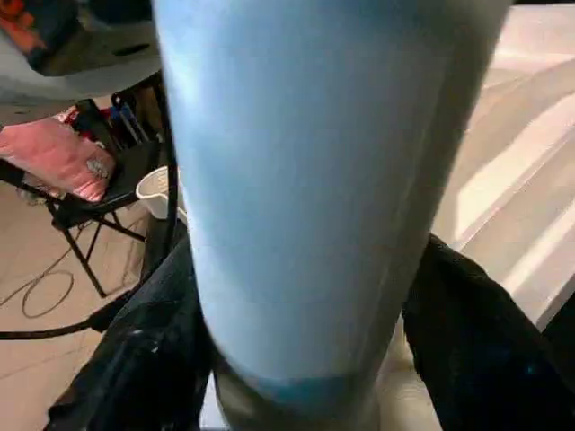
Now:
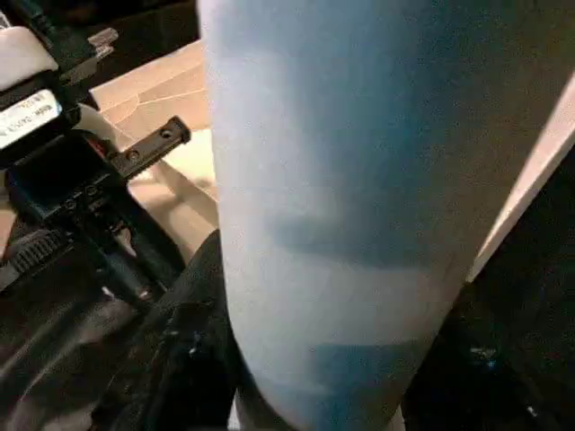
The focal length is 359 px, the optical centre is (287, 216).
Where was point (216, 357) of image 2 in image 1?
on the gripper
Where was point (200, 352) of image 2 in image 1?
on the gripper
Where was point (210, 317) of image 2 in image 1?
on the gripper
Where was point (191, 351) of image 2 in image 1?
on the gripper
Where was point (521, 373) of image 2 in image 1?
on the gripper
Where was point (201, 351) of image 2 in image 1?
on the gripper
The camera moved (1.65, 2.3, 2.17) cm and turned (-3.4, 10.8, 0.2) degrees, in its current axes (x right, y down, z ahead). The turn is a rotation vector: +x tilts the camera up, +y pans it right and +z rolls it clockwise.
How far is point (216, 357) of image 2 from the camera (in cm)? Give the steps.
Same point in image 1: it moves with the camera, so can't triangulate
Depth by eye ≈ 7.0 cm
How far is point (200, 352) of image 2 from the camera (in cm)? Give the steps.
Same point in image 1: it moves with the camera, so can't triangulate
Depth by eye ≈ 6.6 cm
